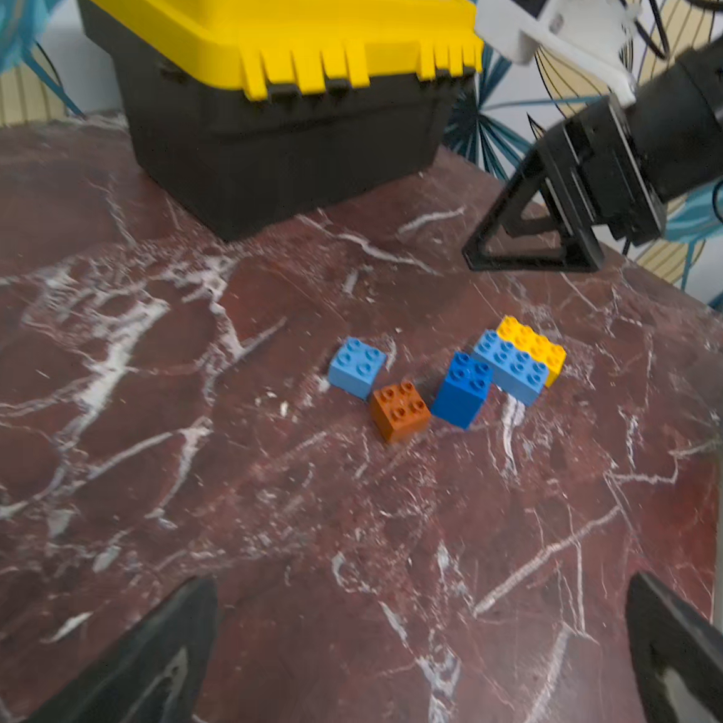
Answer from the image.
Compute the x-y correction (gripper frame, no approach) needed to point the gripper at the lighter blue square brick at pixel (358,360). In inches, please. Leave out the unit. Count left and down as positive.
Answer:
[1.7, 2.4]
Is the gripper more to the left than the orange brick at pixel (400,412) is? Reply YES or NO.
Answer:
NO
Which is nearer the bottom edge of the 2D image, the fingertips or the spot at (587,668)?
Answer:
the spot at (587,668)
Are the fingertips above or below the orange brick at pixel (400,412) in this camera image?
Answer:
below
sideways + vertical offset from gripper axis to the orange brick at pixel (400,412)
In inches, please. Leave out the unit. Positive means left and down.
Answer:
[0.5, 3.2]
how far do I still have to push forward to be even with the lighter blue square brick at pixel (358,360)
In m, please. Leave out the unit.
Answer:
0.215
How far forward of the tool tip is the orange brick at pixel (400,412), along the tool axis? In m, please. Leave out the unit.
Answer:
0.182
